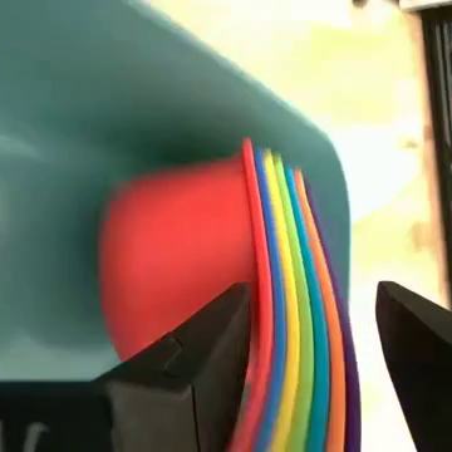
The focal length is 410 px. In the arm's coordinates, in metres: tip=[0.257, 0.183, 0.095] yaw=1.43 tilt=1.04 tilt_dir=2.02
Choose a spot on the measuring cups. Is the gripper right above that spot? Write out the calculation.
Measuring cups: pixel (284, 315)
Spot straight below the gripper: (308, 297)
Gap right in the image ≈ -0.007 m
Gap up in the image ≈ -0.005 m
Image right, in the arm's axes = (cos(yaw), sin(yaw)) = (cos(1.43), sin(1.43)) = (0.140, 0.990)
Image up, in the arm's axes = (-sin(yaw), cos(yaw)) = (-0.990, 0.140)
Move = gap right × image right + gap up × image up = -0.007 × (0.140, 0.990) + (-0.005) × (-0.990, 0.140) = (0.004, -0.008) m
New position = tip + move = (0.257, 0.183) + (0.004, -0.008) = (0.261, 0.175) m
Length of the move = √(0.004² + (-0.008)²) = 0.009 m
Lined up (within 0.02 m)? 0.009 < 0.02, so yes
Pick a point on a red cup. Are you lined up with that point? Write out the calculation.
Red cup: pixel (172, 265)
Spot straight below the gripper: (308, 297)
Gap right in the image ≈ -0.010 m
Gap up in the image ≈ 0.009 m
Image right, in the arm's axes = (cos(yaw), sin(yaw)) = (cos(1.43), sin(1.43)) = (0.140, 0.990)
Image up, in the arm's axes = (-sin(yaw), cos(yaw)) = (-0.990, 0.140)
Move = gap right × image right + gap up × image up = -0.010 × (0.140, 0.990) + 0.009 × (-0.990, 0.140) = (-0.010, -0.009) m
New position = tip + move = (0.257, 0.183) + (-0.010, -0.009) = (0.247, 0.174) m
Length of the move = √((-0.010)² + (-0.009)²) = 0.013 m
Lined up (within 0.02 m)? 0.013 < 0.02, so yes
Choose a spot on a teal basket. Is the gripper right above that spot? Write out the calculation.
Teal basket: pixel (21, 139)
Spot straight below the gripper: (308, 297)
Gap right in the image ≈ -0.034 m
Gap up in the image ≈ 0.055 m
Image right, in the arm's axes = (cos(yaw), sin(yaw)) = (cos(1.43), sin(1.43)) = (0.140, 0.990)
Image up, in the arm's axes = (-sin(yaw), cos(yaw)) = (-0.990, 0.140)
Move = gap right × image right + gap up × image up = -0.034 × (0.140, 0.990) + 0.055 × (-0.990, 0.140) = (-0.059, -0.026) m
New position = tip + move = (0.257, 0.183) + (-0.059, -0.026) = (0.198, 0.157) m
Length of the move = √((-0.059)² + (-0.026)²) = 0.064 m
Lined up (within 0.02 m)? 0.064 ≥ 0.02, so no
